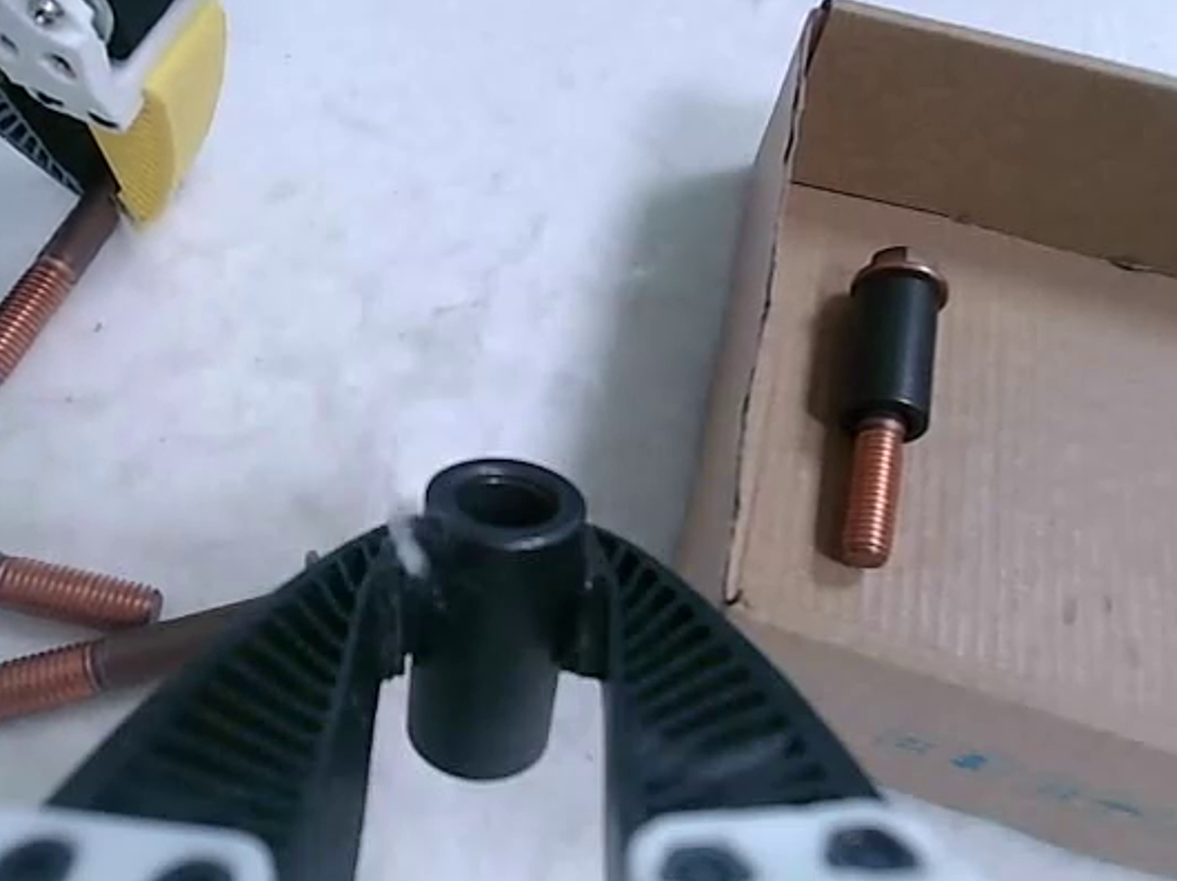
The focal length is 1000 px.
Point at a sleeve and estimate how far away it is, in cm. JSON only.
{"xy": [500, 631], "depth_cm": 11.7}
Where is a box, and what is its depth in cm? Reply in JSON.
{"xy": [1038, 134], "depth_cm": 22.4}
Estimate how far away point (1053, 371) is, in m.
0.228
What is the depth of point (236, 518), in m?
0.195
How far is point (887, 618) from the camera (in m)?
0.192
